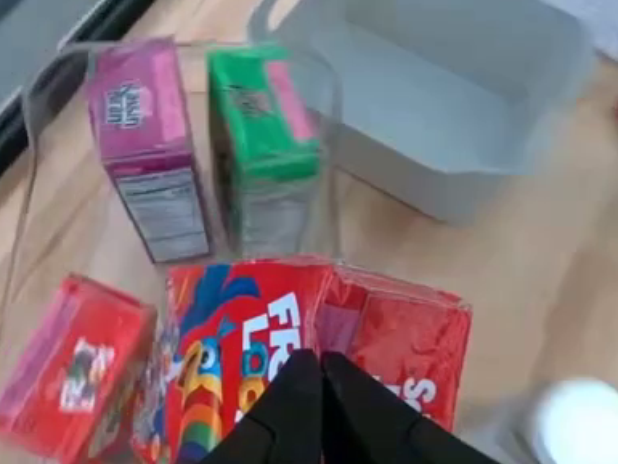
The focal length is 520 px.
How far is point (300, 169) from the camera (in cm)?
24.0
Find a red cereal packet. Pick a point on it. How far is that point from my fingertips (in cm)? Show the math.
Where the fingertips would meet: pixel (320, 379), depth ≈ 11.0 cm
Red cereal packet: pixel (60, 411), depth ≈ 19.7 cm
Ahead = object depth - fingertip depth = 19.7 - 11.0 = 8.7 cm
Right of the fingertips ≈ -9.1 cm
Down from the fingertips ≈ 2.8 cm
Straight-line distance = √(ahead² + right² + down²) = √(8.7² + (-9.1)² + 2.8²) = 12.9 cm
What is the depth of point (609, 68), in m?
0.41
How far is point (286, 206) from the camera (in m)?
0.27
